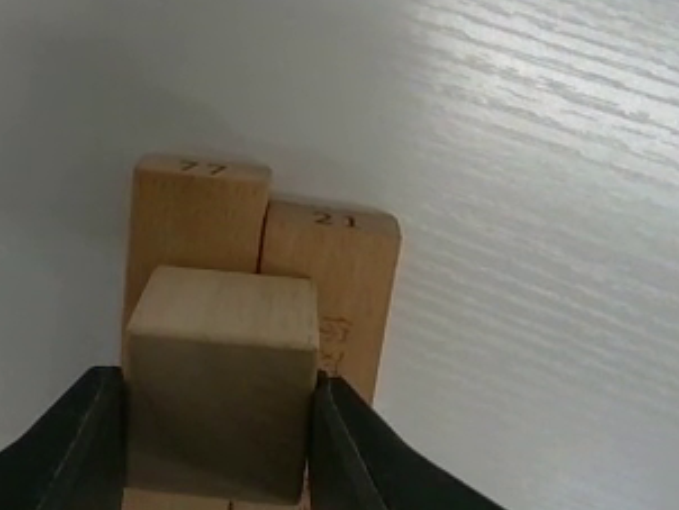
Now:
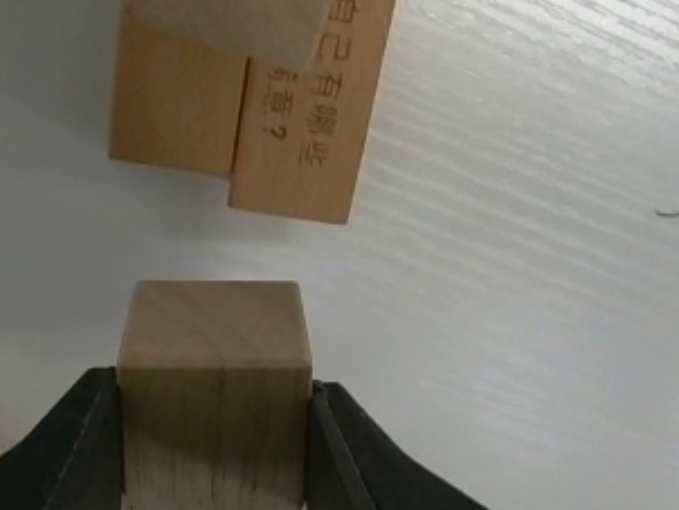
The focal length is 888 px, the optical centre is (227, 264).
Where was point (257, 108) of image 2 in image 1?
hidden
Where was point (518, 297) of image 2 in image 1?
out of view
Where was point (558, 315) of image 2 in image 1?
out of view
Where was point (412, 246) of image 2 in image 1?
out of view
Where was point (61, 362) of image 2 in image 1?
out of view
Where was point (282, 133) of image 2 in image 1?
hidden
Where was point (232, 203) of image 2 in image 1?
out of view
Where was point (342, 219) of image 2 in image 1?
out of view
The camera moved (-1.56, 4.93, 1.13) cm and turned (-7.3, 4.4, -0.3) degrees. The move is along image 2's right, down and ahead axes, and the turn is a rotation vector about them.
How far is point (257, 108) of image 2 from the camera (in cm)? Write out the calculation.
In image 1: hidden, so can't triangulate
Depth by eye ≈ 16.9 cm
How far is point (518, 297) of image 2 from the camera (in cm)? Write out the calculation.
In image 1: out of view, so can't triangulate
Depth by eye ≈ 19.9 cm
